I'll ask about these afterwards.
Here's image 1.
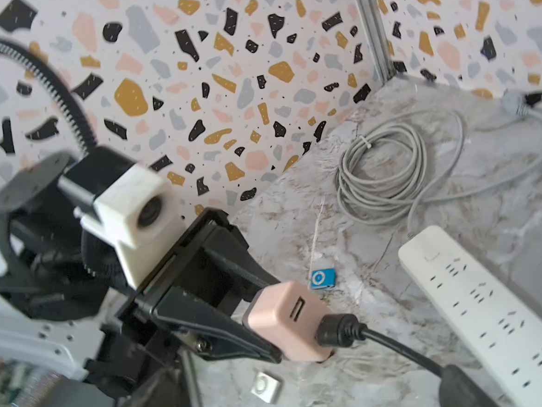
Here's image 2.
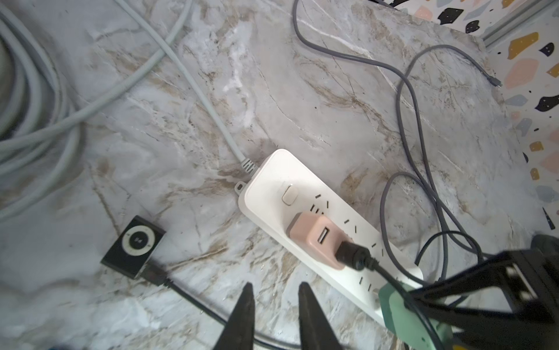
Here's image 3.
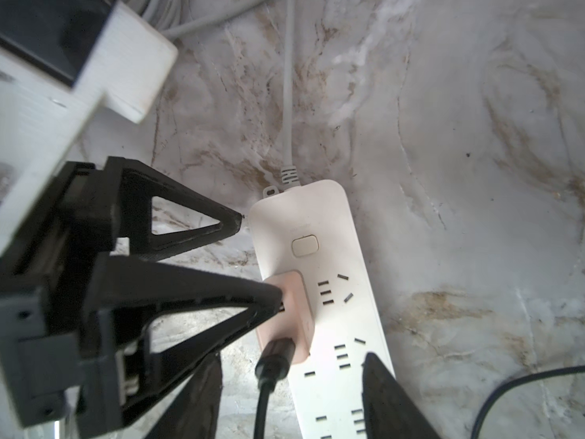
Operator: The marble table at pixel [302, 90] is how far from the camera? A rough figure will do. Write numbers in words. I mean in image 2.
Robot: twenty-seven centimetres
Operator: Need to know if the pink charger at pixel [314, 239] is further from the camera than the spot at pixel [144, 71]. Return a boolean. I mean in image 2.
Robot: false
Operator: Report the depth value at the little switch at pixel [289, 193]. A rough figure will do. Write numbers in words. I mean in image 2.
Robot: twenty centimetres
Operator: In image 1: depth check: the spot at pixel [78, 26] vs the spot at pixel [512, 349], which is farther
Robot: the spot at pixel [78, 26]
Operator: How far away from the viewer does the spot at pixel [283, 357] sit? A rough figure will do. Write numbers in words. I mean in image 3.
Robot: thirteen centimetres
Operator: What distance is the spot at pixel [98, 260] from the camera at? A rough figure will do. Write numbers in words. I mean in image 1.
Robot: twenty-four centimetres
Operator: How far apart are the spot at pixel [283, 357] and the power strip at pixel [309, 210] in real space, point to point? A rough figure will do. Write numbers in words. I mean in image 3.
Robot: nine centimetres
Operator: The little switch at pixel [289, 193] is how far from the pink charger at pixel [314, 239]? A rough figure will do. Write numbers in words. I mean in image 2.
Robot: six centimetres
